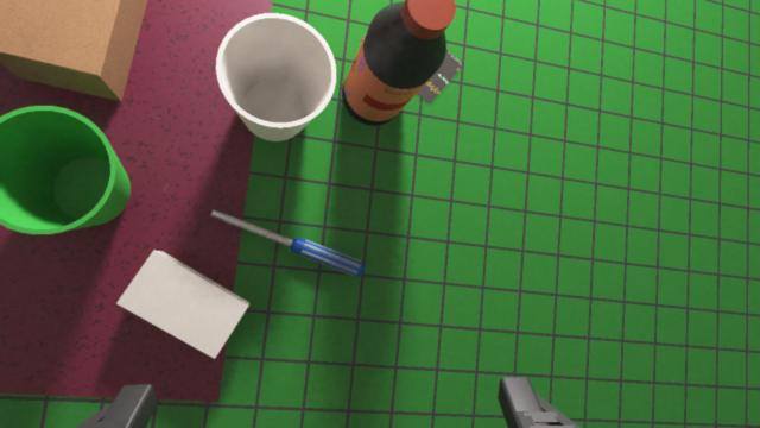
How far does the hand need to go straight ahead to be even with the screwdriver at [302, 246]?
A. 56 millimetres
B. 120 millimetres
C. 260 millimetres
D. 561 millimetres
C
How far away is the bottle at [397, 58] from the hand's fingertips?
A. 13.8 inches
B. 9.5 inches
B
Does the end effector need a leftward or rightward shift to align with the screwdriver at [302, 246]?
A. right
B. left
B
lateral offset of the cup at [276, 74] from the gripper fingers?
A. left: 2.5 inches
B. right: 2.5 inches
A
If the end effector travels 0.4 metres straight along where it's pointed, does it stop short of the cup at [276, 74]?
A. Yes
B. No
B
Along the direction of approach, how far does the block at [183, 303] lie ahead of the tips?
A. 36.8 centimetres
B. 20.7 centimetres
B
